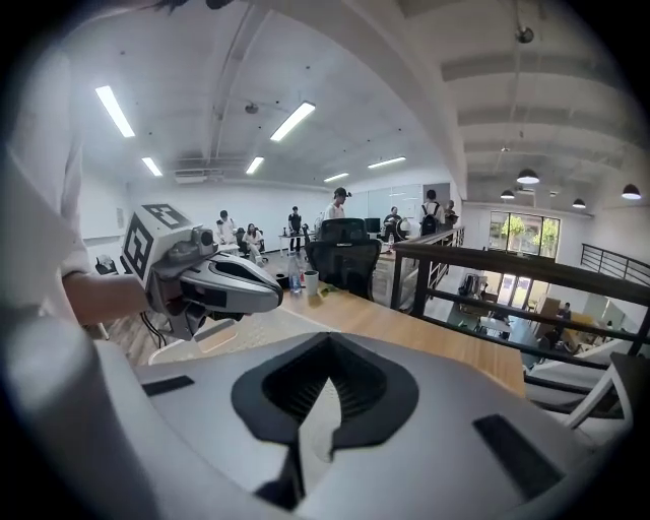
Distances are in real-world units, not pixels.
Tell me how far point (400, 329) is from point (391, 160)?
15.000 feet

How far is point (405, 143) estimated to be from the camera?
3858mm

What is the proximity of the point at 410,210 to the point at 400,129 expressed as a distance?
7.935ft

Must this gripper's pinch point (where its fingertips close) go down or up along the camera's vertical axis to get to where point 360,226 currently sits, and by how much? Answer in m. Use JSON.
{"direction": "up", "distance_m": 0.257}

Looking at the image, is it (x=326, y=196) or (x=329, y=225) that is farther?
(x=326, y=196)

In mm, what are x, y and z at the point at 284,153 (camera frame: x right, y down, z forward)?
(-1447, -3398, 4376)

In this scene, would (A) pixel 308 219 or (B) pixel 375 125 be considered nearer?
(B) pixel 375 125

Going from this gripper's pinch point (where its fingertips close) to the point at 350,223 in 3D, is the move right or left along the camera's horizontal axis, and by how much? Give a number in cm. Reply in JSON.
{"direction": "right", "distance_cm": 14.7}

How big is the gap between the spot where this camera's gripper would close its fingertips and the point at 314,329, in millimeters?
162

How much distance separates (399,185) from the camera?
4512mm

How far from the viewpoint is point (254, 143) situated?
136.88 inches

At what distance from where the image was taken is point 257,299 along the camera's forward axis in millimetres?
142

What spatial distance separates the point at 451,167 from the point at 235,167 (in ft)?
18.696

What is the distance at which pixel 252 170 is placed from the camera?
12.312ft

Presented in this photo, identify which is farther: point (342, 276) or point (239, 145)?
point (239, 145)

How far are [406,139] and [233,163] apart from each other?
5416 millimetres

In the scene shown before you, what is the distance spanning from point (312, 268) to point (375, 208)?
15.499 feet

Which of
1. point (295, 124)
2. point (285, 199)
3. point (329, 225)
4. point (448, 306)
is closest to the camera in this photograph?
point (329, 225)

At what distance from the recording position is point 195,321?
0.143 m

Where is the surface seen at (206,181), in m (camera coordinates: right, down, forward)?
(-3.976, -2.481, 3.914)

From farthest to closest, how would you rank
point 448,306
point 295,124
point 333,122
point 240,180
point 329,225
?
point 240,180, point 333,122, point 295,124, point 448,306, point 329,225

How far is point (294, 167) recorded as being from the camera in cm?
533.6

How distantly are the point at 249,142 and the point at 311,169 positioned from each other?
2852mm

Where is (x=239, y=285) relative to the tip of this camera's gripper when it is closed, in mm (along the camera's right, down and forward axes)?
(-81, -25, 30)

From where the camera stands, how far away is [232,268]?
17.5 centimetres

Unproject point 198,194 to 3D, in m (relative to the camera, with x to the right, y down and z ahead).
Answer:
(-4.181, -2.024, 3.849)

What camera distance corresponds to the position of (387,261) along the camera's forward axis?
1524mm
